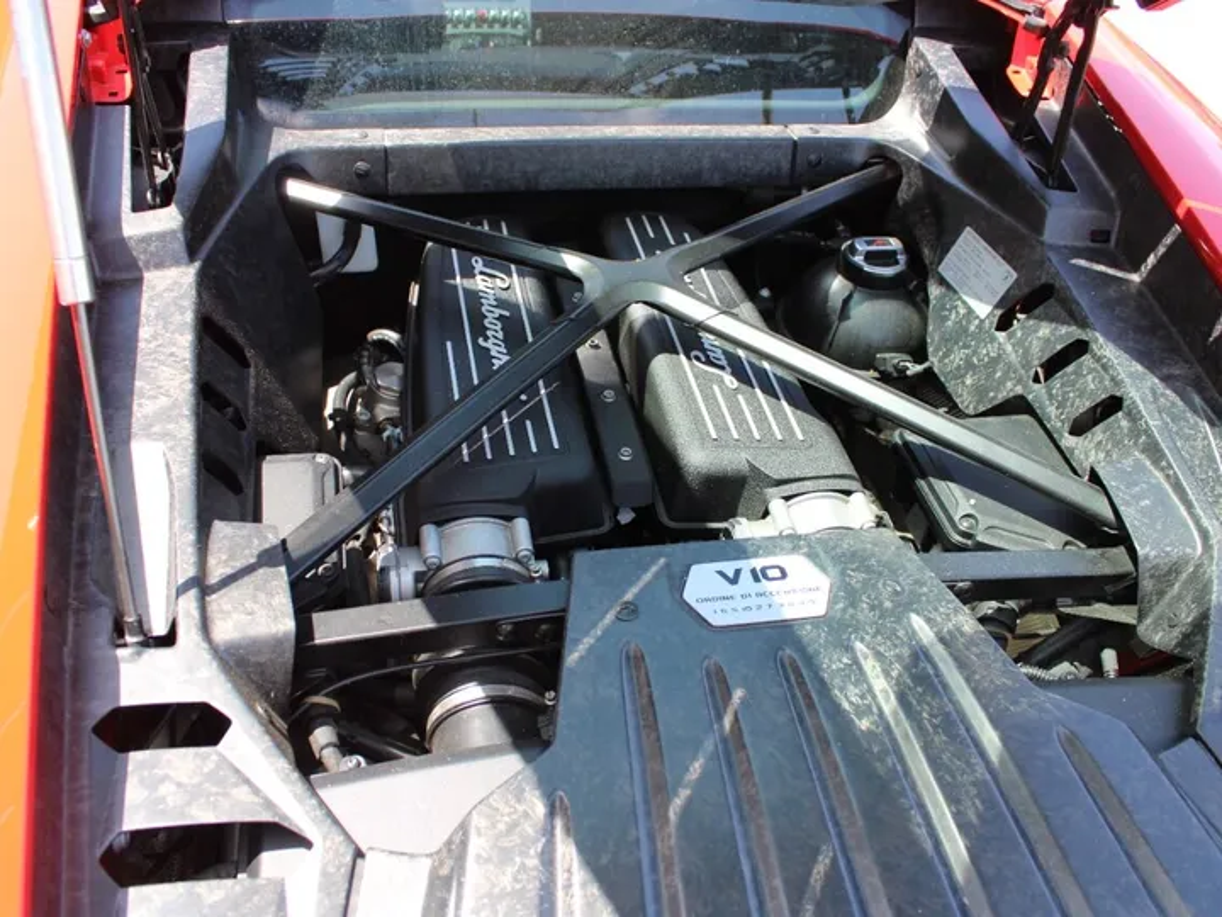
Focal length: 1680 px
**Along whichever side is longest, how long is the v10 badge plate? Reply in plain English.**
I'd say 0.15 m.

**Compute the depth of the x-shaped strut brace at pixel (603,311) in camera coordinates. Reply in plain English.**
The x-shaped strut brace at pixel (603,311) sits about 1.99 m away.

**Would you say the engine cover at pixel (525,428) is wider than 0.087 m?**
Yes

